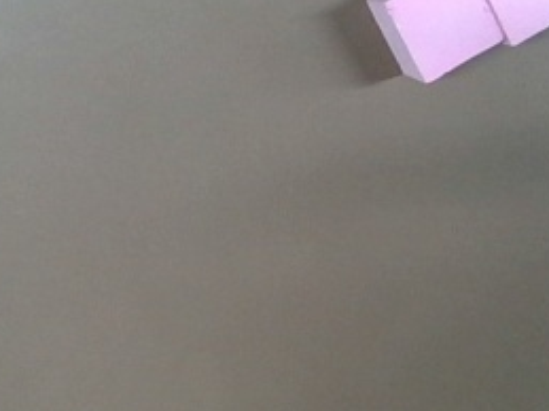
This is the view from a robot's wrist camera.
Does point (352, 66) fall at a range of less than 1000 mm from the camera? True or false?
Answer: True
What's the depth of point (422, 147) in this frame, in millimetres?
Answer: 640 mm
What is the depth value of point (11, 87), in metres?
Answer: 0.592 m
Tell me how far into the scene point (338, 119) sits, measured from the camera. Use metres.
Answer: 0.627 m
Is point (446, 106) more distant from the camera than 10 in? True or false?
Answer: True
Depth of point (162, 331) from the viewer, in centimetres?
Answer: 66.0 cm
